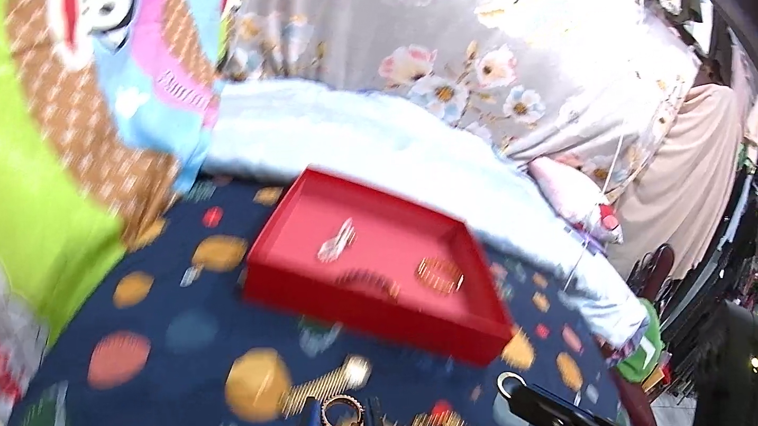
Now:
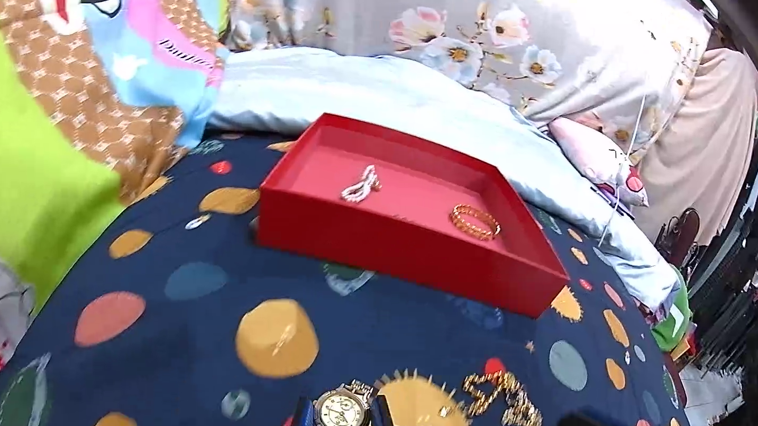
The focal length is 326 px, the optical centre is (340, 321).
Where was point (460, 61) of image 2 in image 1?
[446, 100]
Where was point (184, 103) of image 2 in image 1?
[181, 148]
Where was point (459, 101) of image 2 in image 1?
[442, 141]
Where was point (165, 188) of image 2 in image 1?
[161, 236]
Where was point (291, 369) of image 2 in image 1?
[268, 415]
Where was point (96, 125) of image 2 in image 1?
[102, 166]
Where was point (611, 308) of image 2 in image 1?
[567, 351]
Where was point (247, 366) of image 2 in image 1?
[233, 409]
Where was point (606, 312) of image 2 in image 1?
[561, 356]
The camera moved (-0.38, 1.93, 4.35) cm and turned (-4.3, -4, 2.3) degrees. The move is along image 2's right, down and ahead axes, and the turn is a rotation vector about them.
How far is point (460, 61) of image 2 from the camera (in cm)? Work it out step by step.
In image 1: (446, 100)
Lens distortion: too large to triangulate
Estimated depth ≈ 82.7 cm
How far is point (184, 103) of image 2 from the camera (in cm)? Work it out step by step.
In image 1: (181, 148)
Lens distortion: too large to triangulate
Estimated depth ≈ 28.1 cm
